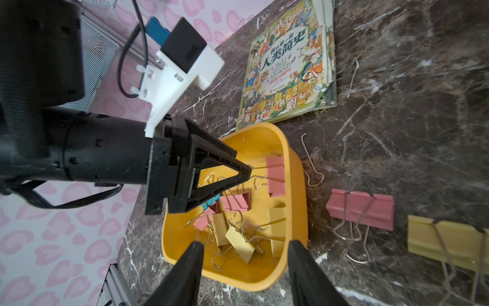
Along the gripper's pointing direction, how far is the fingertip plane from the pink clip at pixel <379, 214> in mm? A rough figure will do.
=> About 46 millimeters, forward only.
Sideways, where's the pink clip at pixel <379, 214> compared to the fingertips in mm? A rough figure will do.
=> From here, 115 millimeters to the right.
